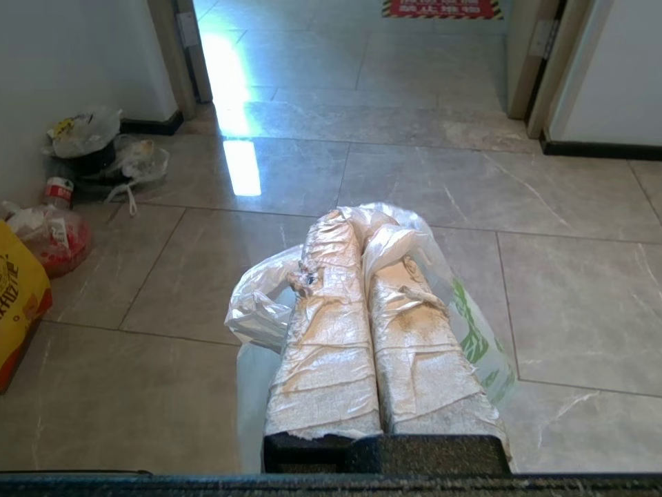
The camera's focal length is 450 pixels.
Of the surface at (653,108) and the surface at (11,94), nearest the camera position is the surface at (11,94).
A straight line from the surface at (222,81) to the surface at (548,193) would be 1.3 m long.
In the real scene, the surface at (289,39) and the surface at (166,21) are separated by 0.9 m, point to point.
The range from the camera to the surface at (570,63) is 1.2 m.
The z-distance from the camera to the surface at (166,21) is 1.4 m.
The scene depth at the surface at (548,193) is 1.3 m.
Between the surface at (570,63) and the surface at (653,108), the distance is 0.3 m.
By my estimate, the surface at (222,81) is 1.8 m from the camera.
